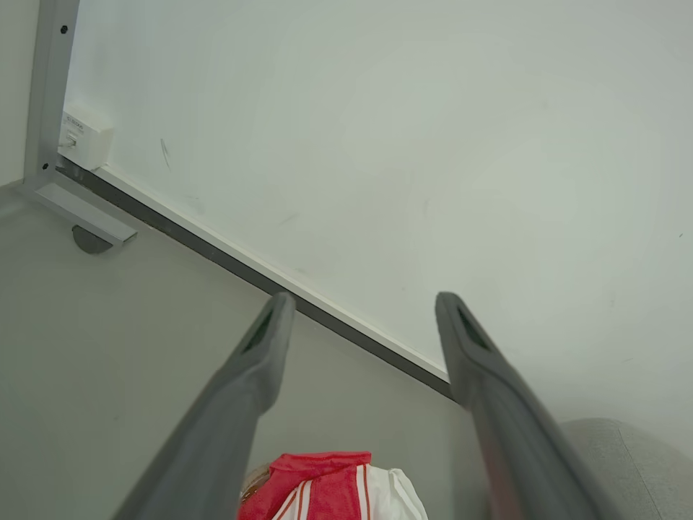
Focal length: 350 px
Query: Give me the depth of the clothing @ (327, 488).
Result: The clothing @ (327, 488) sits about 393 millimeters away.
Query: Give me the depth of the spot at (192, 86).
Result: The spot at (192, 86) sits about 626 millimeters away.
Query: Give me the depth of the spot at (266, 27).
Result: The spot at (266, 27) sits about 567 millimeters away.
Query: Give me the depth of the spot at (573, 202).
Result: The spot at (573, 202) sits about 613 millimeters away.
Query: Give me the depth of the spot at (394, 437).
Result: The spot at (394, 437) sits about 707 millimeters away.
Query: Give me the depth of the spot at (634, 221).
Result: The spot at (634, 221) sits about 608 millimeters away.
